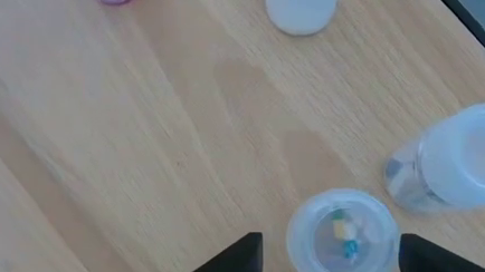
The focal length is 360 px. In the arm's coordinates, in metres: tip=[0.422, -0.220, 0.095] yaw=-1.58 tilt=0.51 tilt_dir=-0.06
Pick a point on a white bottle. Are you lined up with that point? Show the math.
White bottle: pixel (301, 9)
Spot straight below the gripper: (313, 247)
Error right in the picture ~ -0.007 m
Error up in the picture ~ 0.104 m
Picture right, in the arm's axes = (cos(yaw), sin(yaw)) = (cos(-1.58), sin(-1.58)) = (-0.009, -1.000)
Picture up, in the arm's axes = (-sin(yaw), cos(yaw)) = (1.000, -0.009)
Move = error right * picture right + error up * picture up = -0.007 * (-0.009, -1.000) + 0.104 * (1.000, -0.009) = (0.104, 0.006) m
New position = tip + move = (0.422, -0.220) + (0.104, 0.006) = (0.526, -0.214) m
Length of the move = sqrt(0.104**2 + 0.006**2) = 0.104 m
Lined up (within 0.02 m)? 0.104 >= 0.02, so no
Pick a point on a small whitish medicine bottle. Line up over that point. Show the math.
Small whitish medicine bottle: pixel (467, 167)
Spot straight below the gripper: (313, 247)
Error right in the picture ~ 0.042 m
Error up in the picture ~ 0.024 m
Picture right, in the arm's axes = (cos(yaw), sin(yaw)) = (cos(-1.58), sin(-1.58)) = (-0.009, -1.000)
Picture up, in the arm's axes = (-sin(yaw), cos(yaw)) = (1.000, -0.009)
Move = error right * picture right + error up * picture up = 0.042 * (-0.009, -1.000) + 0.024 * (1.000, -0.009) = (0.024, -0.042) m
New position = tip + move = (0.422, -0.220) + (0.024, -0.042) = (0.446, -0.262) m
Length of the move = sqrt(0.024**2 + (-0.042)**2) = 0.048 m
Already lined up (within 0.02 m)? 0.048 >= 0.02, so no
